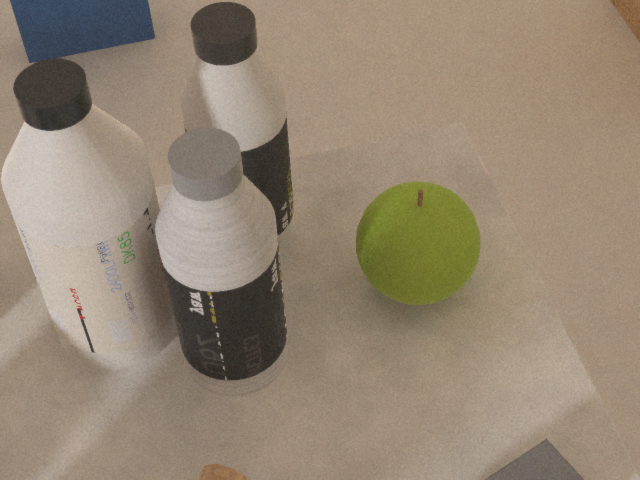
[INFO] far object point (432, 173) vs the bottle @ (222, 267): point (432, 173)
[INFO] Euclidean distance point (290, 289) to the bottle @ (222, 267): 12.4 cm
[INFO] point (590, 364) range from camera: 149.1 cm
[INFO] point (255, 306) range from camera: 49.8 cm
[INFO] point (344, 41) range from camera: 193.3 cm
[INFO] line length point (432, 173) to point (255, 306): 18.4 cm
